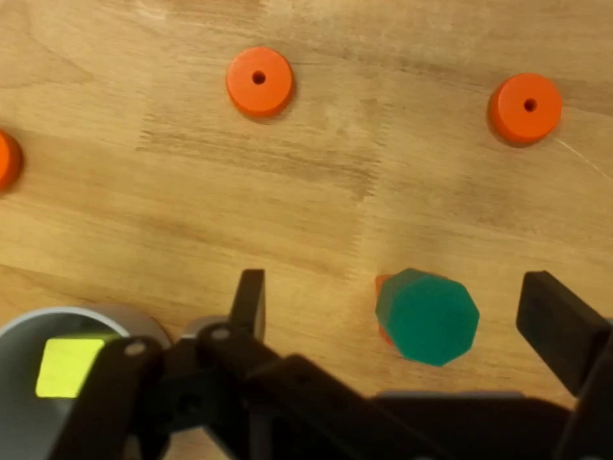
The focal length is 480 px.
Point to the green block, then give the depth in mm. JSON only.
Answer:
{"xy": [427, 319], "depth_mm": 199}

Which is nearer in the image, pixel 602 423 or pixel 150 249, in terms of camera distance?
pixel 602 423

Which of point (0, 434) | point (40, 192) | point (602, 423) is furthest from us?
point (40, 192)

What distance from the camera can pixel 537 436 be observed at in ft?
0.280

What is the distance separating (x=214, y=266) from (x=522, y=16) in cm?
22.3

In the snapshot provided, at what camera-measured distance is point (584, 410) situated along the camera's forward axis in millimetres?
82

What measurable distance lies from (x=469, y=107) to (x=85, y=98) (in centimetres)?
21.6

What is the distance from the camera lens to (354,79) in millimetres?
269

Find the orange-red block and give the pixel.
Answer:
[382,285]

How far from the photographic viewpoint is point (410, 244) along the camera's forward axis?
0.269 meters

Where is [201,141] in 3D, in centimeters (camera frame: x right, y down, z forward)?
(-5.9, -5.0, 26.8)

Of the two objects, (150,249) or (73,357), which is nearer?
(73,357)

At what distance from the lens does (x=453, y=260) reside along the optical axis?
26.9 cm

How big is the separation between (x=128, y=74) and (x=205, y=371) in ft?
0.700

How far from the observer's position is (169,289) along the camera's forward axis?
268 mm

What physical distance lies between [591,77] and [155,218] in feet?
0.845

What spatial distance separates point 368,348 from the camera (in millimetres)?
268

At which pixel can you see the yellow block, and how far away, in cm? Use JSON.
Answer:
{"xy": [69, 367], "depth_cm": 22.9}

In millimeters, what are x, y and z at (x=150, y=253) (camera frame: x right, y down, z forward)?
(-88, 13, 268)

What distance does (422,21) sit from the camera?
27.0 centimetres
